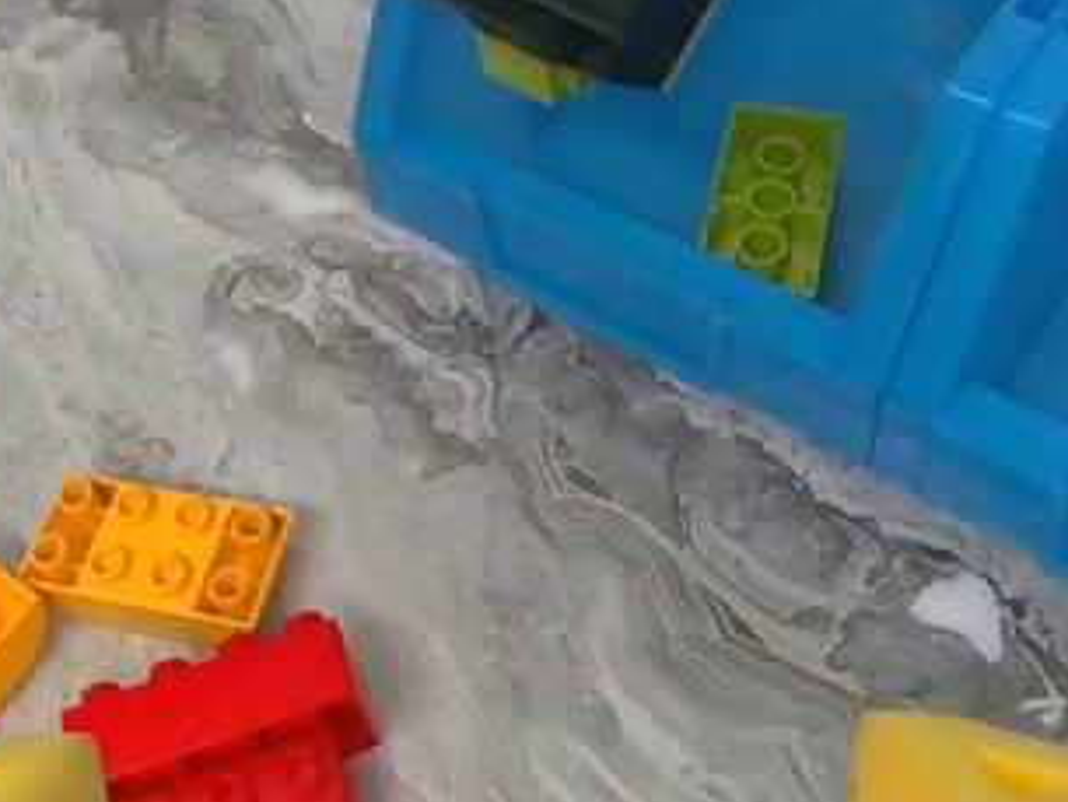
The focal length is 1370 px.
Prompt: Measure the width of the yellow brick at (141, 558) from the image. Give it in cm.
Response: around 3.4 cm

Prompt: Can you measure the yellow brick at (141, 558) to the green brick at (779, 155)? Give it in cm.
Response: around 20.1 cm

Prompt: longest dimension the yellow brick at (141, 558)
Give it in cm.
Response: around 6.0 cm

